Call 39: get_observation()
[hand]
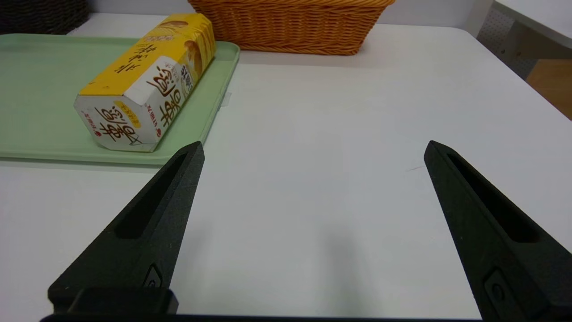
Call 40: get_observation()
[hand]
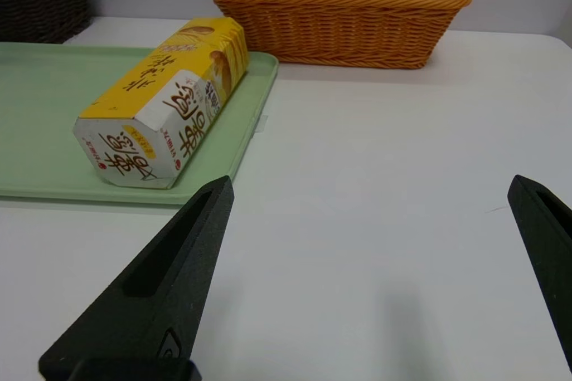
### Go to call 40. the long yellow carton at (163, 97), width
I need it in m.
about 0.076 m

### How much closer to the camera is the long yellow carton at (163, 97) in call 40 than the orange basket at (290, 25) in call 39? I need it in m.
0.152 m

